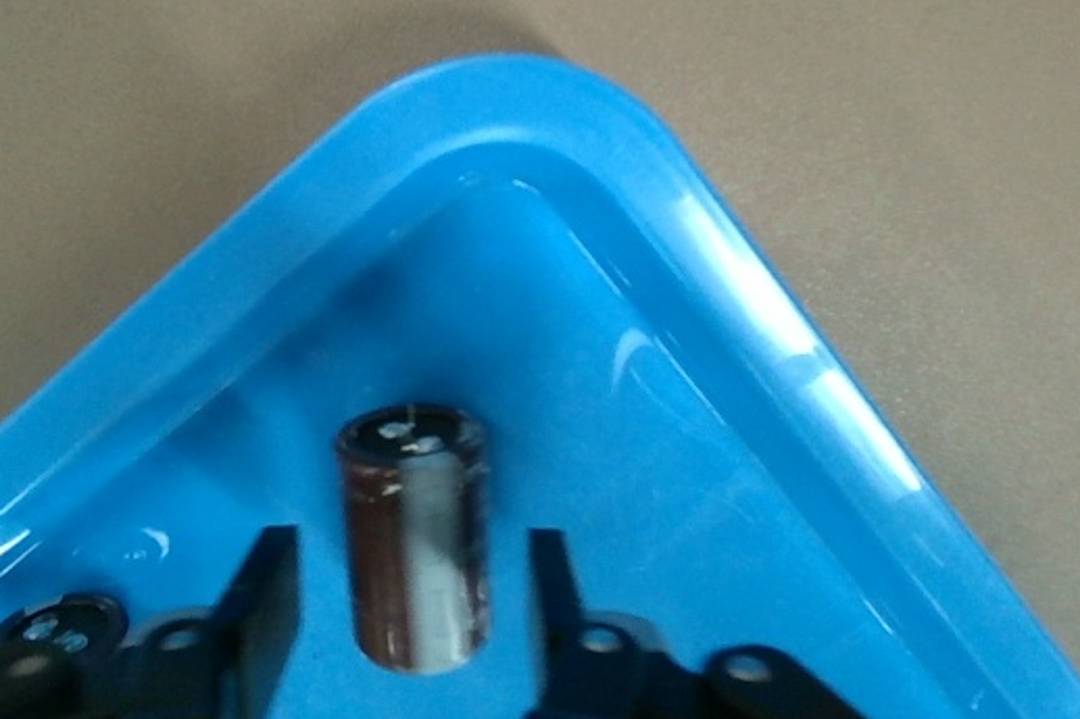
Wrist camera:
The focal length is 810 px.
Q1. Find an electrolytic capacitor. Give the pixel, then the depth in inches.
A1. <411, 540>, 6.1 inches

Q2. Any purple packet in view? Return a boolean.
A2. false

